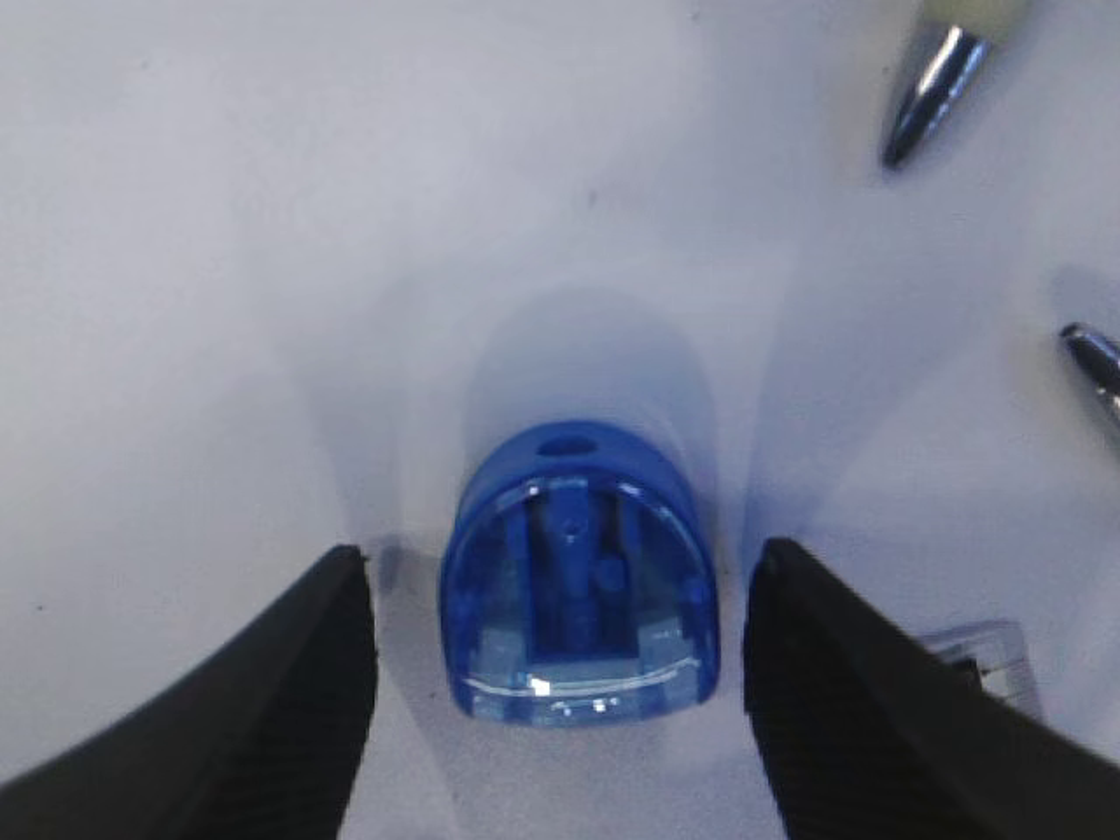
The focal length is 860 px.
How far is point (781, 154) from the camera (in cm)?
11.2
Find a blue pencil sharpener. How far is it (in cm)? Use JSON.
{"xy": [578, 585], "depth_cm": 11.1}
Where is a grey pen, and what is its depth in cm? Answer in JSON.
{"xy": [958, 34], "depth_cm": 10.0}
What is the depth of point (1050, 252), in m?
0.114
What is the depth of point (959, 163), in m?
0.112
